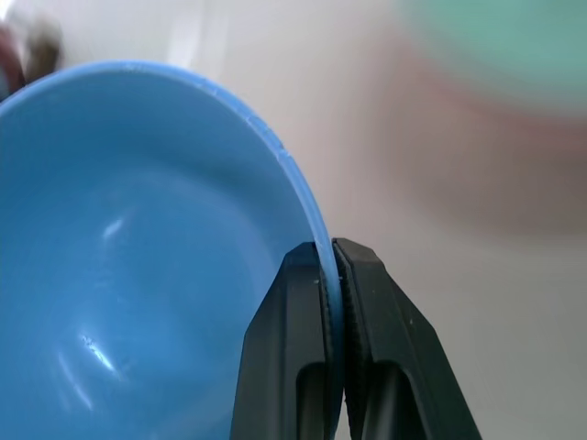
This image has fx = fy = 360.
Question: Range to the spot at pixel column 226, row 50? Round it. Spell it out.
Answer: Twenty-four centimetres

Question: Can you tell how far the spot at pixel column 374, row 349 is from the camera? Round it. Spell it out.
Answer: Six centimetres

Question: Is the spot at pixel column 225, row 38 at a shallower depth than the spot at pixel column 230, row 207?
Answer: No

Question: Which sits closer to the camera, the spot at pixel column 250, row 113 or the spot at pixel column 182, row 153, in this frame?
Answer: The spot at pixel column 250, row 113

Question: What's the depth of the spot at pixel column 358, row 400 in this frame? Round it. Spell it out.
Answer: Six centimetres

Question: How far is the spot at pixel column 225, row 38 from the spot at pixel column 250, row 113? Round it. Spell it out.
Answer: Twenty centimetres

